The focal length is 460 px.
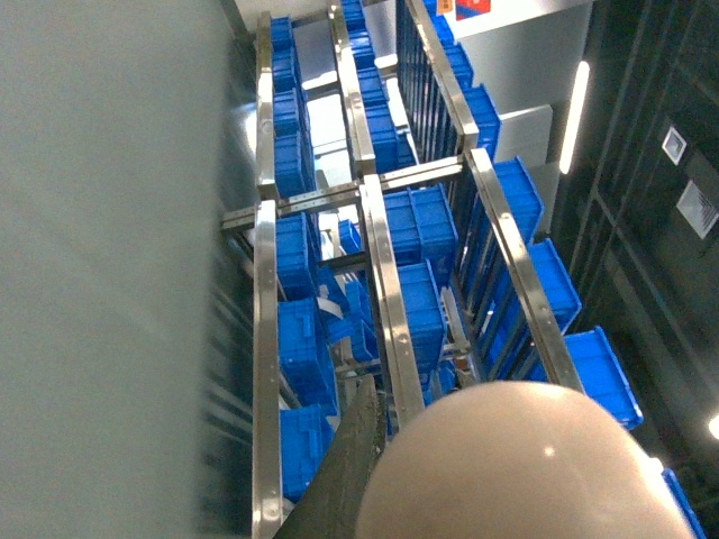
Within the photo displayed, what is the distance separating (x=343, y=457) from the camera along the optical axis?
0.089 m

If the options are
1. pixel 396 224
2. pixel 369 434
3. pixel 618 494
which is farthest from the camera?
pixel 396 224

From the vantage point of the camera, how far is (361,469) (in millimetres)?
86

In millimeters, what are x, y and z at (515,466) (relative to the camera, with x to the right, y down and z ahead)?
(23, 29, 70)

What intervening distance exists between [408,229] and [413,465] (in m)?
1.904

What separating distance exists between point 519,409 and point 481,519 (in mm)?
20

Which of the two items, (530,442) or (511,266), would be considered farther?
(511,266)

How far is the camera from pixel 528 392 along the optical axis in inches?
3.19

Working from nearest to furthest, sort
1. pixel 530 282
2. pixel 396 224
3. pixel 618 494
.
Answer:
pixel 618 494 < pixel 530 282 < pixel 396 224

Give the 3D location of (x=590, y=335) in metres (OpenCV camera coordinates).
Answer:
(0.721, 0.185, 1.469)

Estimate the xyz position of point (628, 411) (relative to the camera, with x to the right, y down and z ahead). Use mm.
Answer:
(790, 407, 1369)

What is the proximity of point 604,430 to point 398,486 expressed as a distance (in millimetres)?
35

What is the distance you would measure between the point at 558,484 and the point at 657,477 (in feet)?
0.067

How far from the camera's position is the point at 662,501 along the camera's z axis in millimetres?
67

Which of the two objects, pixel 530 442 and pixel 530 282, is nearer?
pixel 530 442

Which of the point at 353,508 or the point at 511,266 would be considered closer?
the point at 353,508

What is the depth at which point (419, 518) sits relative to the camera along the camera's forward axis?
0.070m

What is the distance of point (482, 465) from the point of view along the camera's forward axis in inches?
2.81

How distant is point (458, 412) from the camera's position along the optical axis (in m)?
0.082

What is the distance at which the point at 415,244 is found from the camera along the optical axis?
6.240ft

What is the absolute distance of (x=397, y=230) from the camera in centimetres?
197.0

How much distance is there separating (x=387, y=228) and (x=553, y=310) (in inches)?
29.16
